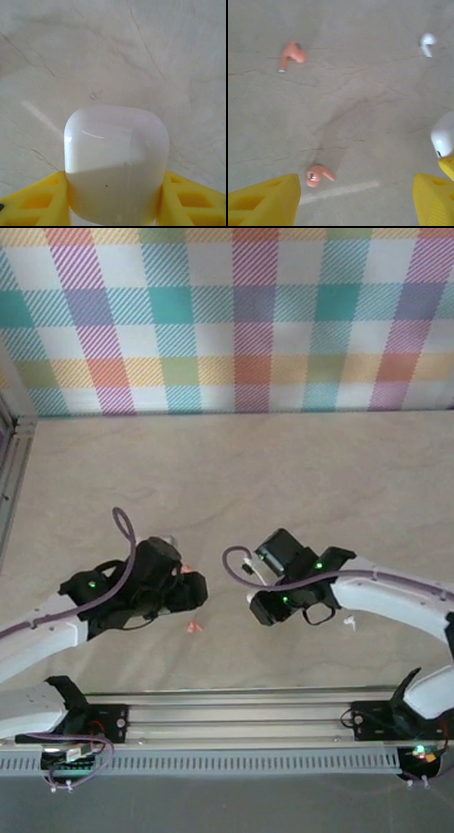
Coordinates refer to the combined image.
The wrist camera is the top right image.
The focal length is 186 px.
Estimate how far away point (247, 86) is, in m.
0.174
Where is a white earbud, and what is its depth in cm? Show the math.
Location: (426, 43)
Edges: (424, 54), (429, 33)
Apparent size = sqrt((429 - 424)^2 + (54 - 33)^2) = 22 px
Actual size ≈ 2.9 cm
Depth = focal length * actual size / apparent size = 186 * 2.9 / 22 = 24.5 cm
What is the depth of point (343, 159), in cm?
21.1
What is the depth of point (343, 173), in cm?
21.0
